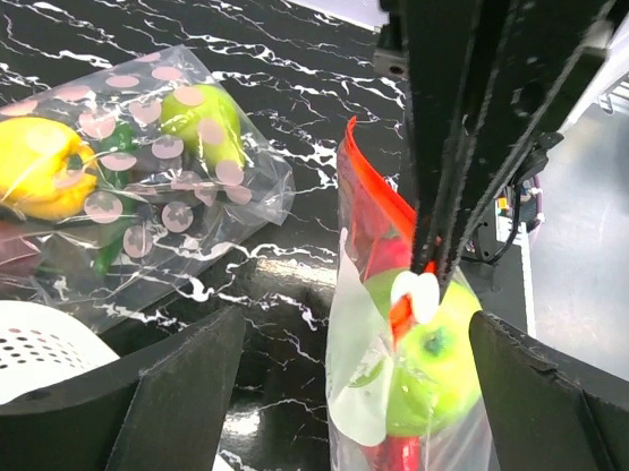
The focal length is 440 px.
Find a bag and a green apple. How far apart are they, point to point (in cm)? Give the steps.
Bag: at (137, 171), depth ≈ 36.2 cm
Green apple: at (200, 113), depth ≈ 39.5 cm
Gap across the image ≈ 7.1 cm
Depth gap = 39.5 − 36.2 = 3.3 cm
Total distance = √(gap across the image² + depth gap²) = √(7.1² + 3.3²) = 7.8 cm
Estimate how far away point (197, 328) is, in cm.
11.8
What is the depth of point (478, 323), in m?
0.143
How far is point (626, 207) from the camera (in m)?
0.626
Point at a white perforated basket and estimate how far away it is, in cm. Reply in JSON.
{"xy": [47, 347], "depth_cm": 30.5}
